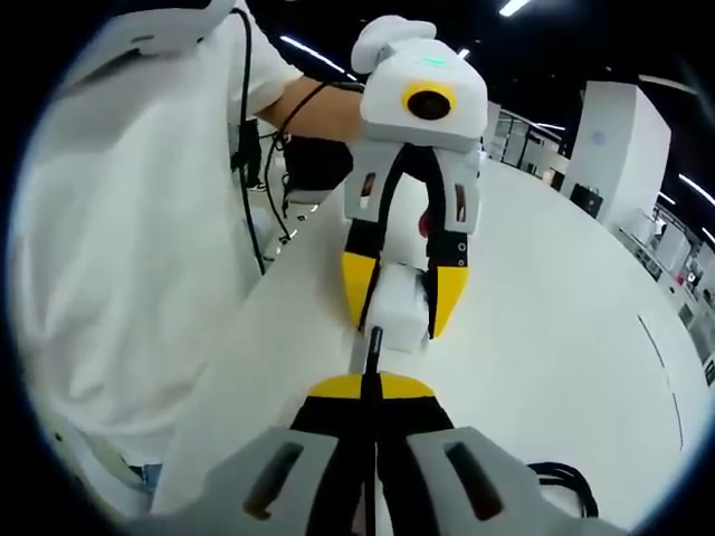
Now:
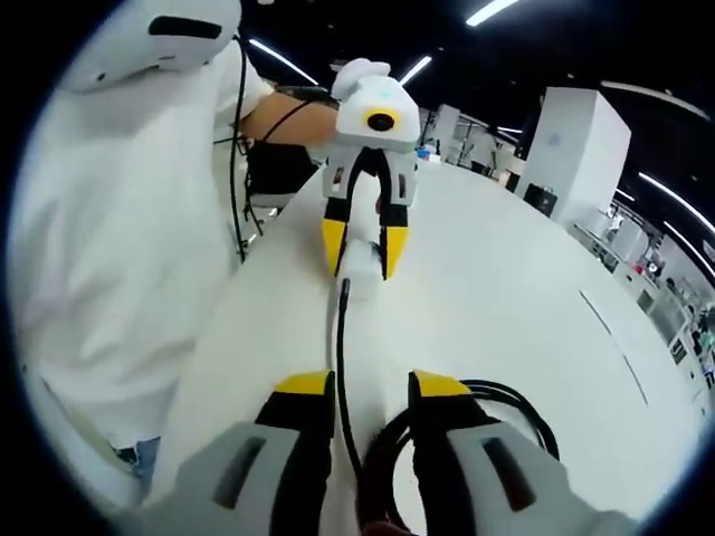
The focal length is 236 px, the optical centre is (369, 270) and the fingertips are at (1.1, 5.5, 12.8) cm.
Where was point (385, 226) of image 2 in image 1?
[435, 263]
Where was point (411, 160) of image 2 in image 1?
[473, 164]
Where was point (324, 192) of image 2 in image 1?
[347, 211]
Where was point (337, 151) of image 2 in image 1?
[366, 149]
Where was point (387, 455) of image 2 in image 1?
out of view
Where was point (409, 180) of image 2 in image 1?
[470, 193]
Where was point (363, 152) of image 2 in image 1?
[404, 151]
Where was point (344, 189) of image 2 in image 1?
[376, 205]
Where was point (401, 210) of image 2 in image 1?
[459, 239]
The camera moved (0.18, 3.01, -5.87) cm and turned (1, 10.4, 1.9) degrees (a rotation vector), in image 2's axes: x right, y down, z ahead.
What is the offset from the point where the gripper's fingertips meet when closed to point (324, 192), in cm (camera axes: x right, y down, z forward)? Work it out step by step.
Same point in image 1: (347, 211)
Lens distortion: too large to triangulate
Depth by eye ~ 20.4 cm
Right of the camera ~ -4.1 cm
Down from the camera ~ -7.1 cm
Offset = (right, down, depth) - fingertips = (-4.1, -7.1, 20.4) - (1.1, 5.5, 12.8) = (-5.2, -12.6, 7.6) cm
Between the fingers? no
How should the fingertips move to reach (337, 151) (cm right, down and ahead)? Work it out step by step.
Same point in image 1: (366, 149)
Lens distortion: too large to triangulate
Depth by eye ~ 19.8 cm
Right of the camera ~ -2.9 cm
Down from the camera ~ -11.0 cm
Offset = (right, down, depth) - fingertips = (-2.9, -11.0, 19.8) - (1.1, 5.5, 12.8) = (-4.0, -16.5, 7.0) cm
Between the fingers? no
